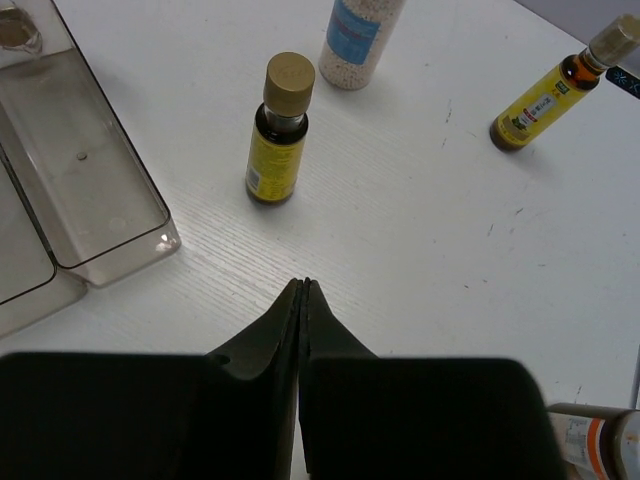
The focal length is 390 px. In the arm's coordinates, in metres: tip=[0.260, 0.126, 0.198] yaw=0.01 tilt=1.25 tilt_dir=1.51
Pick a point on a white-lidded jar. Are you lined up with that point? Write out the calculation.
White-lidded jar: at (361, 24)
Where the gripper would land if lowered vertically: (268, 342)
Offset right in the picture ≈ 0.060 m
Offset up in the picture ≈ 0.260 m
Picture right, in the arm's axes = (cos(yaw), sin(yaw)) = (cos(0.01), sin(0.01)) = (1.000, 0.010)
Picture up, in the arm's axes = (-sin(yaw), cos(yaw)) = (-0.010, 1.000)
Move = offset right × picture right + offset up × picture up = 0.060 × (1.000, 0.010) + 0.260 × (-0.010, 1.000) = (0.057, 0.261) m
Goal = tip + move = (0.260, 0.126) + (0.057, 0.261) = (0.317, 0.387) m
Distance to move = √(0.057² + 0.261²) = 0.267 m
Lined up (within 0.02 m)? 0.267 ≥ 0.02, so no
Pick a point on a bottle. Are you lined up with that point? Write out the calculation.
Bottle: at (572, 79)
Where the gripper would land if lowered vertically: (268, 342)
Offset right in the picture ≈ 0.245 m
Offset up in the picture ≈ 0.220 m
Picture right, in the arm's axes = (cos(yaw), sin(yaw)) = (cos(0.01), sin(0.01)) = (1.000, 0.010)
Picture up, in the arm's axes = (-sin(yaw), cos(yaw)) = (-0.010, 1.000)
Move = offset right × picture right + offset up × picture up = 0.245 × (1.000, 0.010) + 0.220 × (-0.010, 1.000) = (0.243, 0.222) m
Goal = tip + move = (0.260, 0.126) + (0.243, 0.222) = (0.503, 0.348) m
Distance to move = √(0.243² + 0.222²) = 0.329 m
Lined up (within 0.02 m)? 0.329 ≥ 0.02, so no
